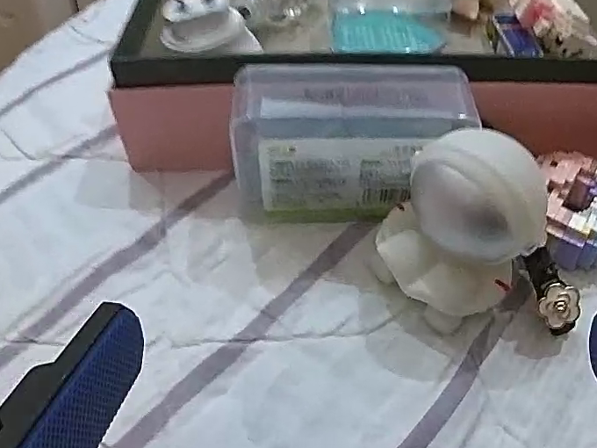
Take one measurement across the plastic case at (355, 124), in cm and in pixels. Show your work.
Physical size ≈ 6.0 cm
Edge pixels: (355, 66), (355, 217)
Size in the image = 217 - 66 = 151 px
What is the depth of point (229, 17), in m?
0.226
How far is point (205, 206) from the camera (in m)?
0.218
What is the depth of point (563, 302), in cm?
17.8
